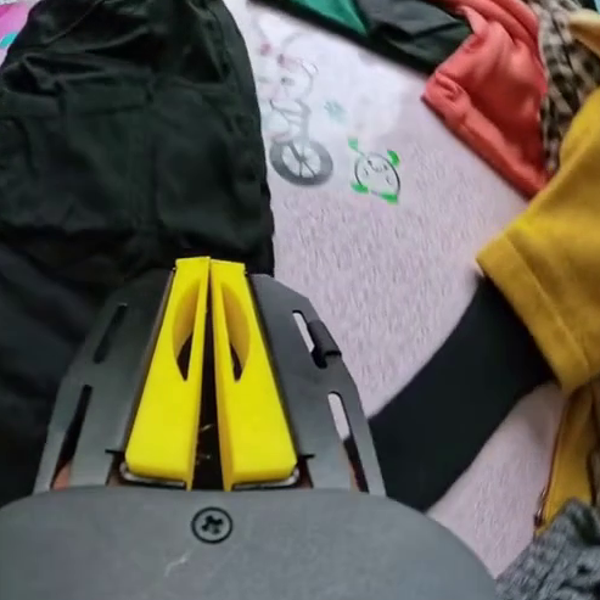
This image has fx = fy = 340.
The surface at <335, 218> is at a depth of 12 inches.
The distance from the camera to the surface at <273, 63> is 14 inches.
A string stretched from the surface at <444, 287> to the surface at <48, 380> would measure 14 inches.
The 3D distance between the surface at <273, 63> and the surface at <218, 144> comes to 7 inches.
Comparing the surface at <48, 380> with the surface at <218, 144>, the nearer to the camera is the surface at <48, 380>.
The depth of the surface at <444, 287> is 13 inches.
